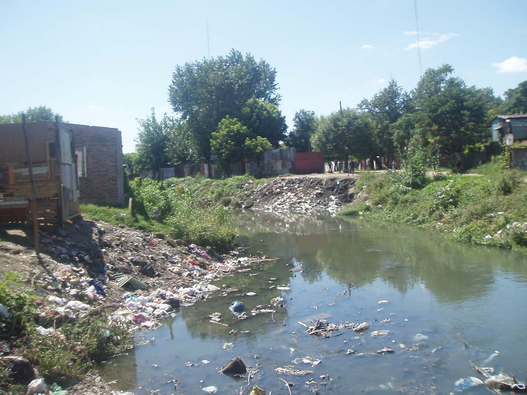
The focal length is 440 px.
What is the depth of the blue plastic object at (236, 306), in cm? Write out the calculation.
Opposite edges: (228, 307), (245, 307)
Physical size: about 30.6 cm
Apparent size = 245 - 228 = 17 px
Distance = focal length * physical size / apparent size = 440 * 30.6 / 17 = 792.0 cm
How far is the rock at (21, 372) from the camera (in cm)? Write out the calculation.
Opposite edges: (22, 357), (22, 384)
Physical size: about 29.1 cm
Apparent size = 384 - 357 = 27 px
Distance = focal length * physical size / apparent size = 440 * 29.1 / 27 = 474.2 cm
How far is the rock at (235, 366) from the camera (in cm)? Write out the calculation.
Opposite edges: (220, 371), (247, 371)
Physical size: about 34.7 cm
Apparent size = 247 - 220 = 27 px
Distance = focal length * physical size / apparent size = 440 * 34.7 / 27 = 565.5 cm
